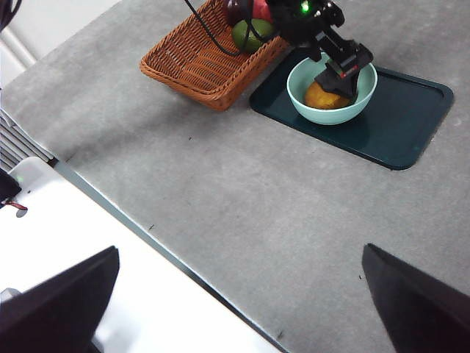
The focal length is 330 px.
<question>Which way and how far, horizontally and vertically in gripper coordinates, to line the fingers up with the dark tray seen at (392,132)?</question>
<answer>Right by 20.7cm, down by 3.7cm.</answer>
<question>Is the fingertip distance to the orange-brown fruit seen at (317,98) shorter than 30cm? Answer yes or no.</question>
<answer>No.</answer>
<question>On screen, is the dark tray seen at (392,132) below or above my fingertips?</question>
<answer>Above.</answer>
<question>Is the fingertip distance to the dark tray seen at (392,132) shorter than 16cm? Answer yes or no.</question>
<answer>No.</answer>
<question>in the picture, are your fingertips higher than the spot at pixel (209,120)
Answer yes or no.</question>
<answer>No.</answer>
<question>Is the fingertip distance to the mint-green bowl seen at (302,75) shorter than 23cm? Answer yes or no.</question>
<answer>No.</answer>
